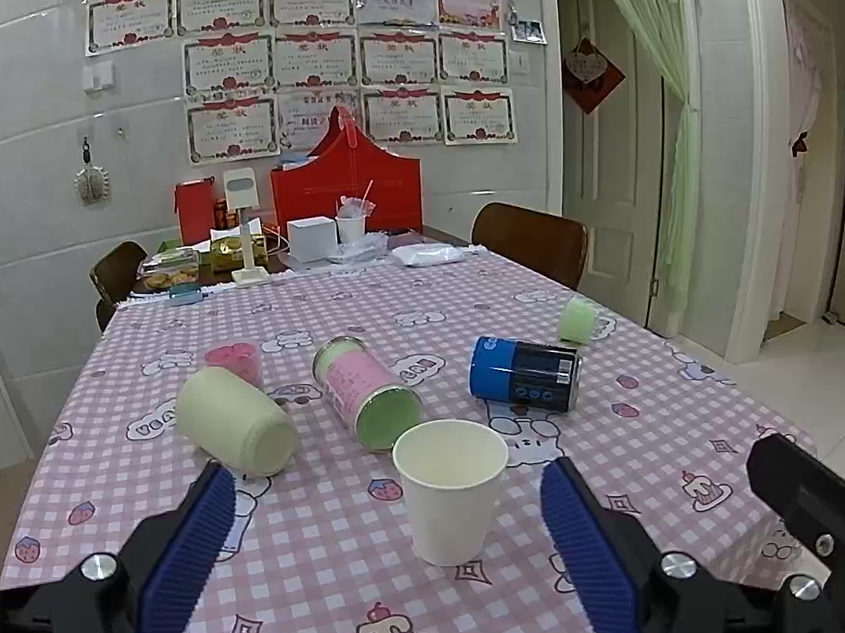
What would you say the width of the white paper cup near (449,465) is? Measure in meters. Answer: 0.060 m.
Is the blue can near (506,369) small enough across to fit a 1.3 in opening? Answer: No.
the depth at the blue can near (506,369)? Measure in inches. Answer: 18.7 in.
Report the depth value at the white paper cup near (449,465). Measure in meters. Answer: 0.331 m.
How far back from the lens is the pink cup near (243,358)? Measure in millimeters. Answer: 490 mm.
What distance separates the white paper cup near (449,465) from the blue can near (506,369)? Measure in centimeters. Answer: 17.4 cm.
